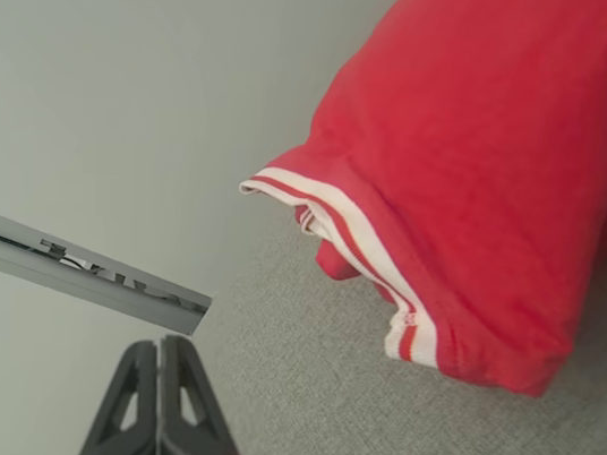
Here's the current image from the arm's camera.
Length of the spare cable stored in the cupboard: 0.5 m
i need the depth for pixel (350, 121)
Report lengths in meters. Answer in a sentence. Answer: I'd say 0.247m.
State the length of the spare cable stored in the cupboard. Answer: The spare cable is 0.5 m long.
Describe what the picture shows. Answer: A red piece of clothing with white-and-red striped trim lies on a grey textured surface beside a pale wall, with a dark gripper at the lower left and a slotted grey strip at the left.
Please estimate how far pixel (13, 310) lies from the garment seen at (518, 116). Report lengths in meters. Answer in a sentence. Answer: That's roughly 0.710m.
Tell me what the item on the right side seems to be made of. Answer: It seems to be made of soft fabric.
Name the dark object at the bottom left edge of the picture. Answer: It looks like the dark fingers of a gripper.
